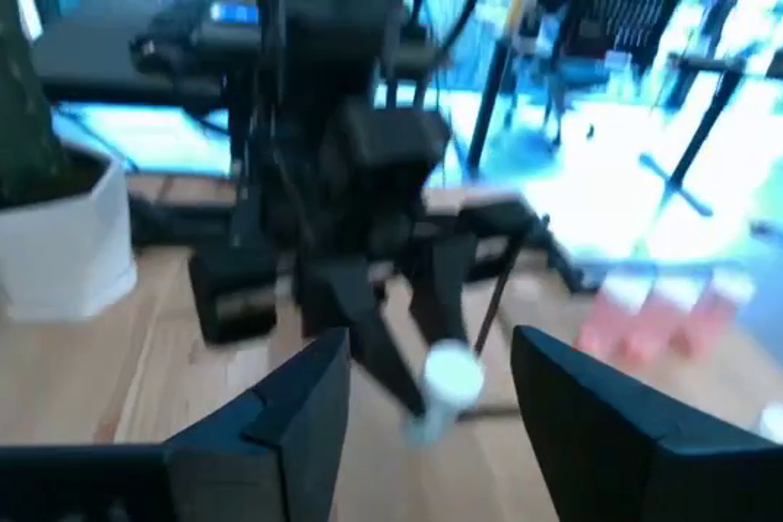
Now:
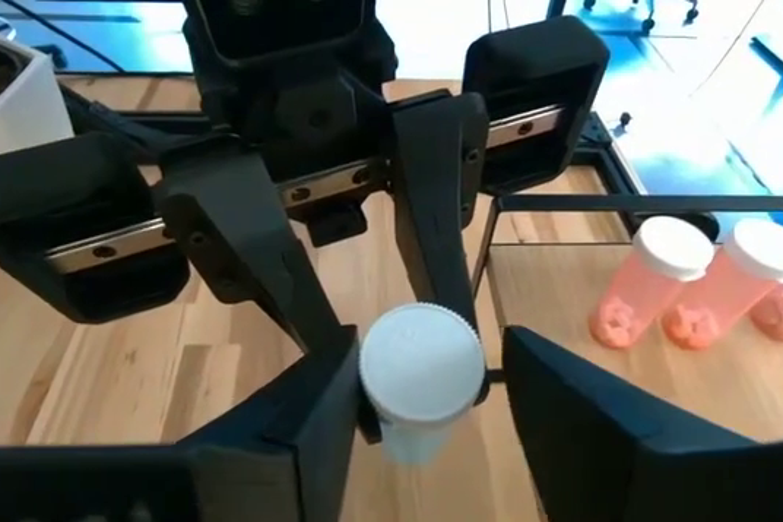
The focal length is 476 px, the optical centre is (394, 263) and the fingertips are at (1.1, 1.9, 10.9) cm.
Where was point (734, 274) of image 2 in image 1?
[659, 309]
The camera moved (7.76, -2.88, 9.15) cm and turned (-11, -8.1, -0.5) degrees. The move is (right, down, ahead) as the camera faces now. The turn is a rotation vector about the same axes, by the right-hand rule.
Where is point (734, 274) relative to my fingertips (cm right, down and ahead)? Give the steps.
Same point in image 1: (659, 309)
Lens distortion: small
Without the rotation = (659, 309) rotated by (11, 8.1, 0.5) degrees = (755, 220)
Disparity in y = 220 - 274 = -54 px
Pixels from centre = 220 - 263 = -43 px
Depth = (focal length * move down - pixels from centre * move ahead) / disparity = (476 * (-2.88) - (-43) * 9.15) / (-54) = (-1370.88 - (-393.45)) / (-54) = -977.43 / (-54) = 18.1 cm
Right of the camera: about 13.1 cm
Down from the camera: about 0.4 cm
Offset = (right, down, depth) - fingertips = (13.1, 0.4, 18.1) - (1.1, 1.9, 10.9) = (12.0, -1.5, 7.2) cm
Between the fingers? no
